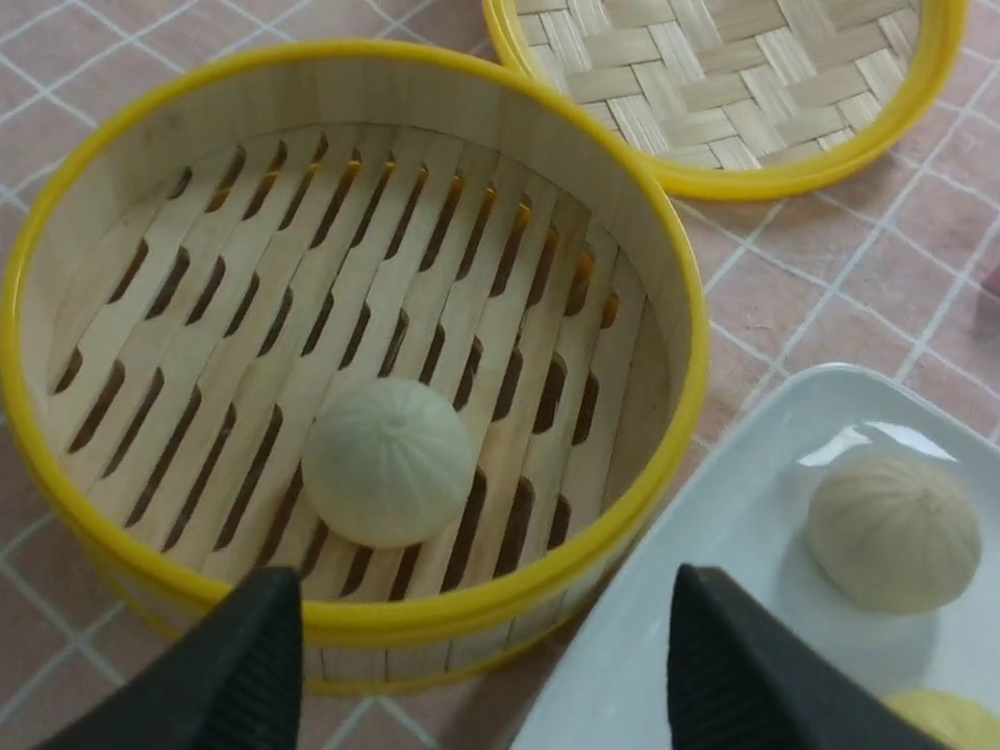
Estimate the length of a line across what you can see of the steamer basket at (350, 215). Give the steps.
True size ~ 21.4 cm
Edges: (21, 233), (669, 476)
Apparent size = sqrt((669 - 21)**2 + (476 - 233)**2) = 692 px
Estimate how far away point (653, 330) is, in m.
0.34
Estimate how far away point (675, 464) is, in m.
0.28
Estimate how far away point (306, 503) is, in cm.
29.3
